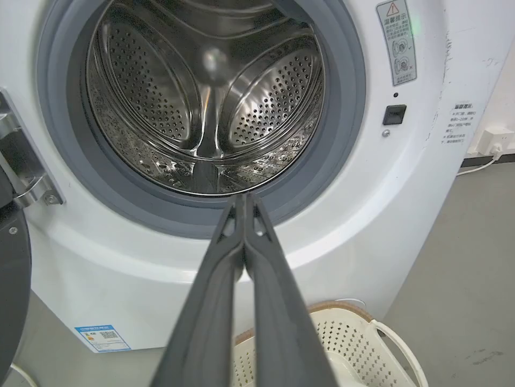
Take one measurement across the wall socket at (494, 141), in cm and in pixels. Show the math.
Actual span ≈ 10.6 cm
Opposite edges: (488, 155), (501, 127)
Span in the image = √((501 - 488)² + (155 - 127)²) = 31 px
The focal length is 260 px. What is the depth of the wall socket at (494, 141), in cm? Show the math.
Distance = focal length × actual span / span in the image = 260 × 10.6 / 31 = 88.9 cm
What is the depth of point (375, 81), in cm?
26.7
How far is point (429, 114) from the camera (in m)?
0.278
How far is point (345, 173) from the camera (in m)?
0.333
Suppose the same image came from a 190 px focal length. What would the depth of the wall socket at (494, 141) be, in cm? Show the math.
Distance = focal length × actual span / span in the image = 190 × 10.6 / 31 = 65.0 cm
